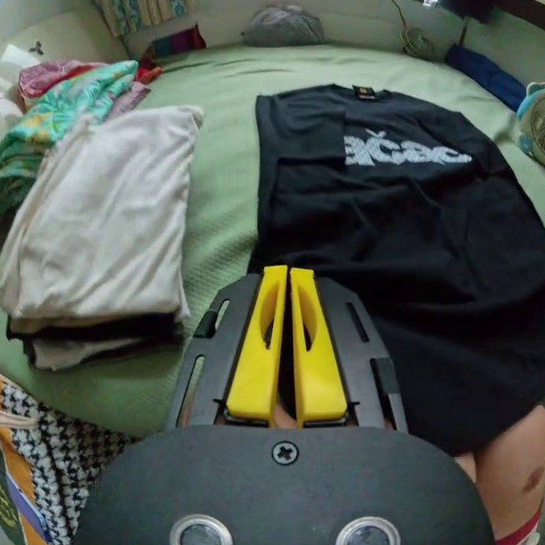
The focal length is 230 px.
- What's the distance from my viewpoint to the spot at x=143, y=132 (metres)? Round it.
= 0.29
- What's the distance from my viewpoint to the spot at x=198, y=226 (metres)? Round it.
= 0.34
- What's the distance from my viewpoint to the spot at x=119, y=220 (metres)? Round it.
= 0.25
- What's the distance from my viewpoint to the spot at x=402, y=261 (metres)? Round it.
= 0.29
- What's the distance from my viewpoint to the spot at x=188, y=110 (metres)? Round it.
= 0.31
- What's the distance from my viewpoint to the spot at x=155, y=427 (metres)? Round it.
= 0.25
